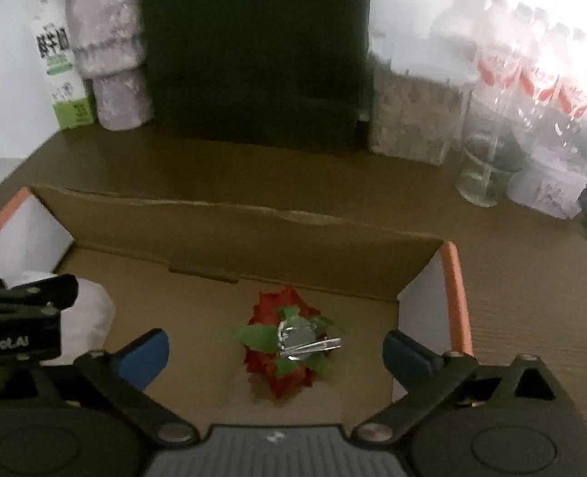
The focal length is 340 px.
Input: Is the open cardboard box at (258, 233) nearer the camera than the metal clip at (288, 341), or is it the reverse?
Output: That's the metal clip.
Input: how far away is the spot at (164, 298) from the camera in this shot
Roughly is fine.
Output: Close to 9 inches.
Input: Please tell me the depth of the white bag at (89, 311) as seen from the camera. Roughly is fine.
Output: That's 7 inches.
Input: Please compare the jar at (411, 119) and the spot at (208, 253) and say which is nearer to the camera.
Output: The spot at (208, 253) is in front.
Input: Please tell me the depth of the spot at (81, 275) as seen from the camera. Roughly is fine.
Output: That's 10 inches.
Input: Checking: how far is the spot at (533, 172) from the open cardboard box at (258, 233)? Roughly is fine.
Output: I get 12 inches.
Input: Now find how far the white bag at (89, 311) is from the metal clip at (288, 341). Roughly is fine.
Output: They're about 5 inches apart.
